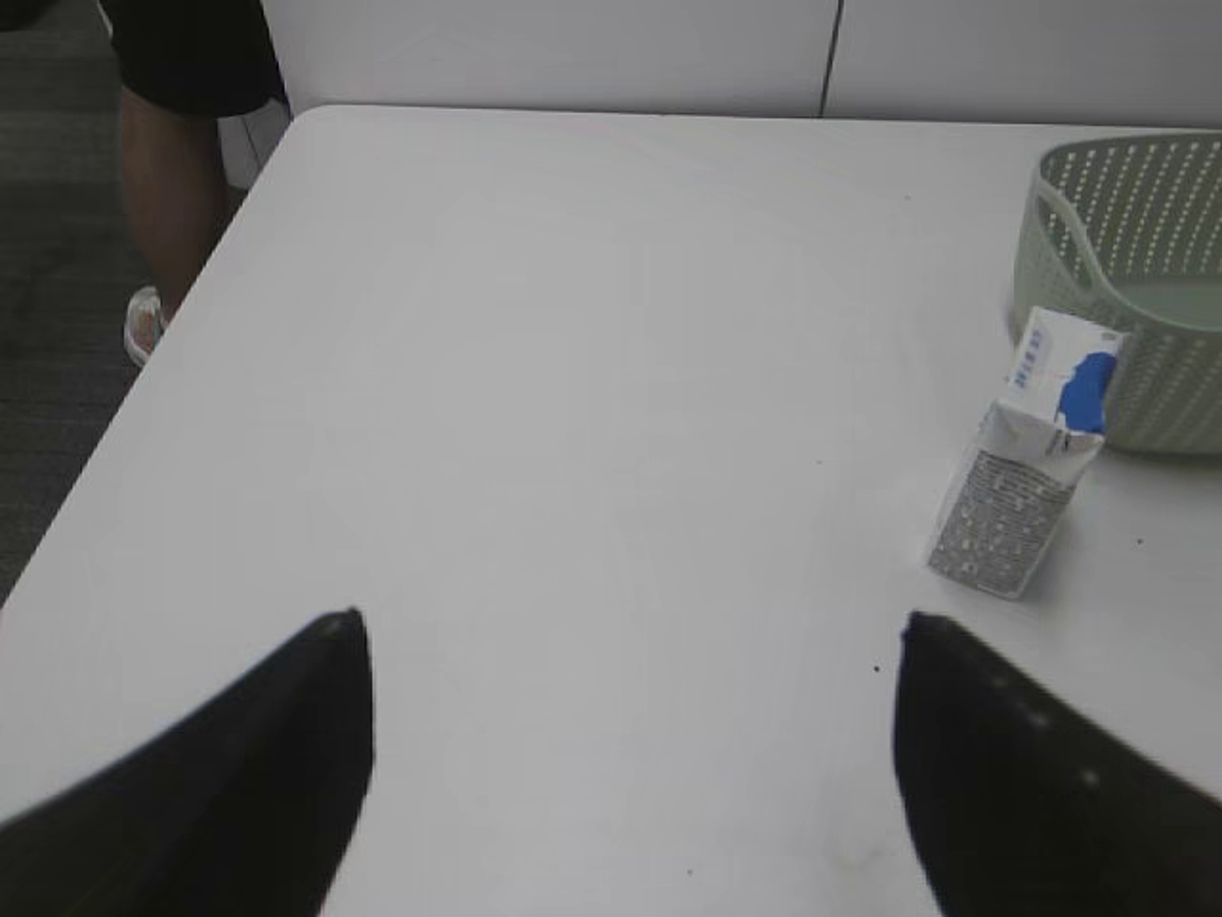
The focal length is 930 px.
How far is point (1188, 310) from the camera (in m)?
0.537
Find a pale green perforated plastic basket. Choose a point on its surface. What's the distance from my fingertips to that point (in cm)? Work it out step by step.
Where the fingertips would meet: at (633, 685), depth ≈ 12.0 cm
Pale green perforated plastic basket: at (1121, 224), depth ≈ 51.5 cm
Forward = object depth - fingertip depth = 51.5 - 12.0 = 39.5 cm
Right of the fingertips ≈ 27.2 cm
Down from the fingertips ≈ -14.5 cm
Straight-line distance = √(forward² + right² + down²) = √(39.5² + 27.2² + (-14.5)²) = 50.1 cm
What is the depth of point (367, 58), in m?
0.683
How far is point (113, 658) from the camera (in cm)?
39.1
